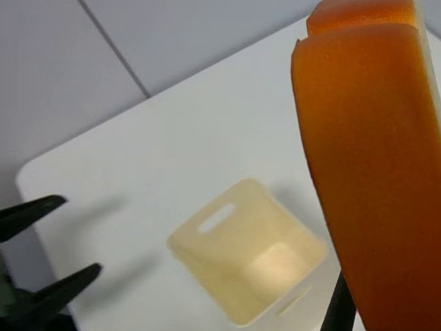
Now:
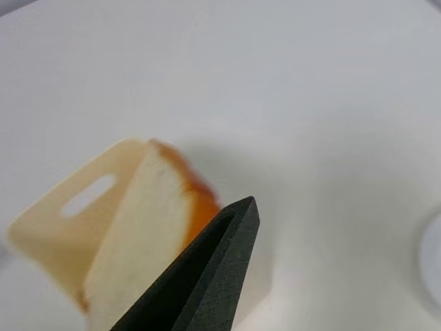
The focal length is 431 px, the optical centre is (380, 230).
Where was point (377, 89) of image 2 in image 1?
hidden
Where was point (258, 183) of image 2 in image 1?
hidden
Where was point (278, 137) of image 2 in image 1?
hidden
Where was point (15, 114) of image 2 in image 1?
[158, 166]
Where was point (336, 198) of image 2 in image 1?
hidden
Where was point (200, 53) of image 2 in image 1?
[291, 117]
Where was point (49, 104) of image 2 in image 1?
[181, 158]
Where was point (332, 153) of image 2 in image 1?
hidden
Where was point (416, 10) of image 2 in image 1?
out of view
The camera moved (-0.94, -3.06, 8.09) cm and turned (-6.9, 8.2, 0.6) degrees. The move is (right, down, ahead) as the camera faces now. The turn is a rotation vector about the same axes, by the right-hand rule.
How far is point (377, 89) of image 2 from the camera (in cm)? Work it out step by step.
Match in image 1: hidden, so can't triangulate
Depth: about 46.7 cm
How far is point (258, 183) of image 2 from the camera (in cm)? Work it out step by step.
Match in image 1: hidden, so can't triangulate
Depth: about 41.6 cm
